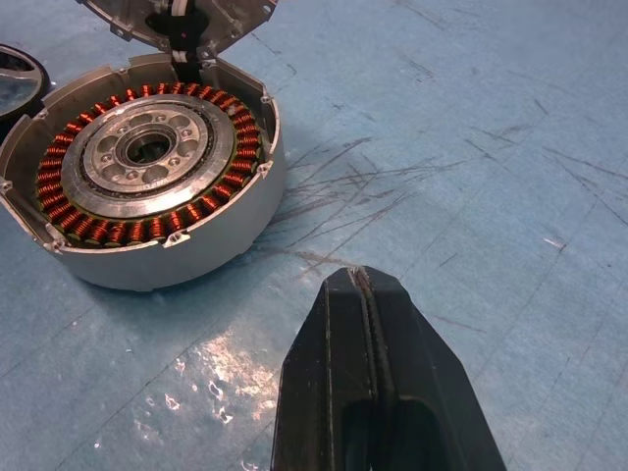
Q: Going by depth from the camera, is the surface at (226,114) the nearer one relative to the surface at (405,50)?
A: Yes
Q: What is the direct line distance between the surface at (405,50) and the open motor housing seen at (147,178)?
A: 15.4 centimetres
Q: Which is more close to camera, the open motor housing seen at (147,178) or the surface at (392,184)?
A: The open motor housing seen at (147,178)
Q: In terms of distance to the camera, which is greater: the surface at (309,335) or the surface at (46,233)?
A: The surface at (46,233)
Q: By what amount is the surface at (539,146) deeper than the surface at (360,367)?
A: 10.4 centimetres
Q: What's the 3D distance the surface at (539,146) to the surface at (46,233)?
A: 19.4 centimetres
